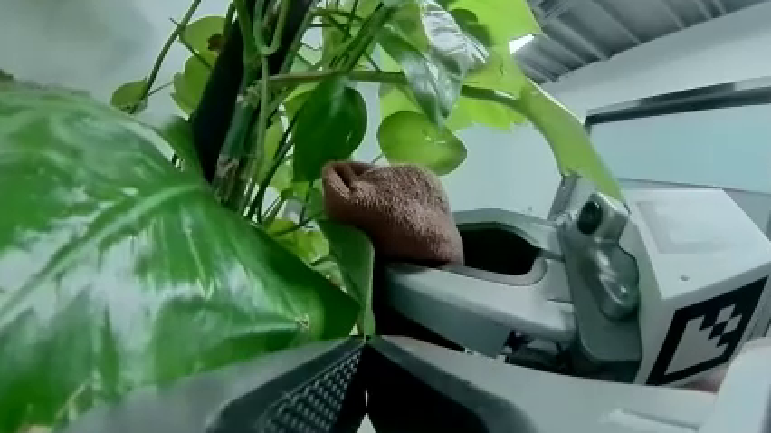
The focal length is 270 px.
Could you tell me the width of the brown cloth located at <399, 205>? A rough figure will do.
2 inches
